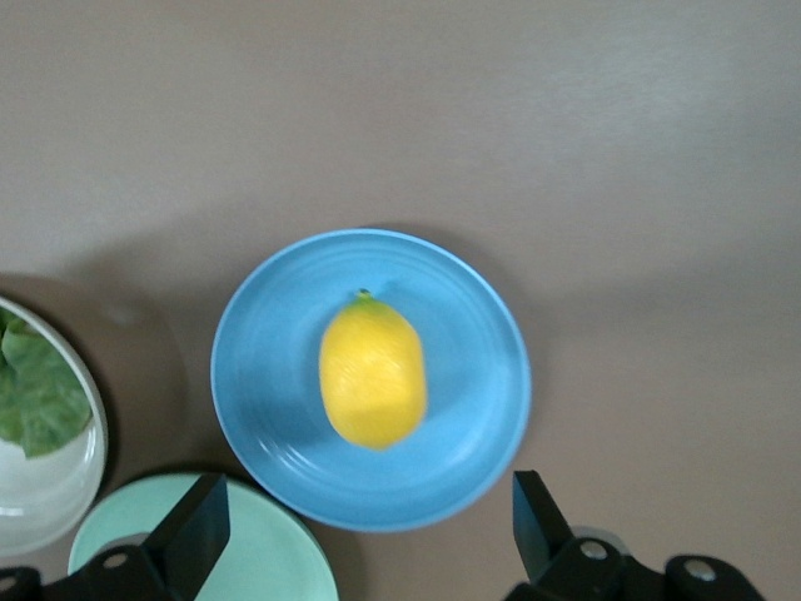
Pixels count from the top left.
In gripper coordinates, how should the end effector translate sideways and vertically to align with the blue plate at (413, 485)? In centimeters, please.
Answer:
The in-plane displacement from the gripper axis to the blue plate at (413, 485) amounts to 2 cm to the right and 8 cm down.
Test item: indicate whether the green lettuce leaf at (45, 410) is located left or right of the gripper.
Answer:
I'm going with left.
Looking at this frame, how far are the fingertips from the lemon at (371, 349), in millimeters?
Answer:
99 mm in a straight line.
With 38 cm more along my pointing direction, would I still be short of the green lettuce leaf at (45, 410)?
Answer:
no
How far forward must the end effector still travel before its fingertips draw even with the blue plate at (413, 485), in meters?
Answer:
Around 0.15 m to go.
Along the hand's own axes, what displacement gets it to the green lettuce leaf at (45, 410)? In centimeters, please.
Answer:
Measured from the fingertips in gripper coordinates, the green lettuce leaf at (45, 410) lies 24 cm to the left, 4 cm down and 18 cm forward.
